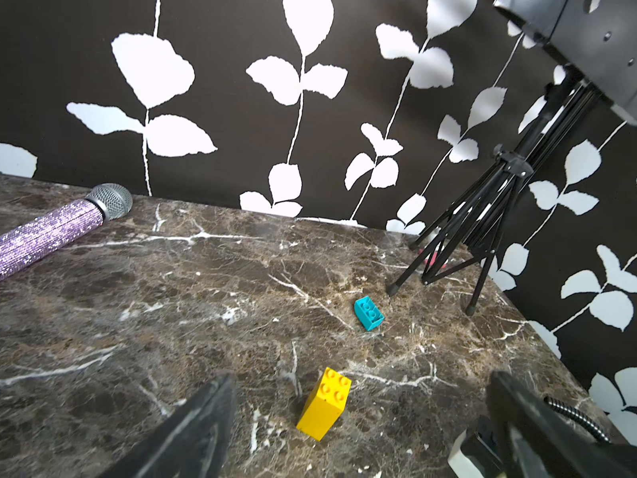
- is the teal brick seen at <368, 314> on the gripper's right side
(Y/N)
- Y
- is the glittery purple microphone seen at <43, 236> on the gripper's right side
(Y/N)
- N
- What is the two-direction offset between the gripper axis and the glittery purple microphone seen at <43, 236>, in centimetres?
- It's 37.3 cm to the left and 6.0 cm down in the gripper's frame.
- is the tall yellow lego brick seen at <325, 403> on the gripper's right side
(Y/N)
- N
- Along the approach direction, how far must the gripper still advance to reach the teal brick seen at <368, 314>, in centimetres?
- 28.8 cm more.
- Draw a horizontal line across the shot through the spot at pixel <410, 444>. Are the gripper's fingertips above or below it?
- The gripper's fingertips appear above the spot at pixel <410, 444> in the shot.
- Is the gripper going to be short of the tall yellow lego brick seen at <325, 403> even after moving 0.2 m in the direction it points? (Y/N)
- N
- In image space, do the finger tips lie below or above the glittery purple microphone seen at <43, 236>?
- The finger tips appear below the glittery purple microphone seen at <43, 236> in the picture.
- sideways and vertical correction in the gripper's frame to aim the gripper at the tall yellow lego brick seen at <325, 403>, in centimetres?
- Aligning the claw with the tall yellow lego brick seen at <325, 403> in the tool frame takes 3.2 cm to the left and 18.0 cm down.
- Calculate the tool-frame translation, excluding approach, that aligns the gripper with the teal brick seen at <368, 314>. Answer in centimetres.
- Aligning the claw with the teal brick seen at <368, 314> in the gripper frame takes 1.9 cm to the right and 23.6 cm down.
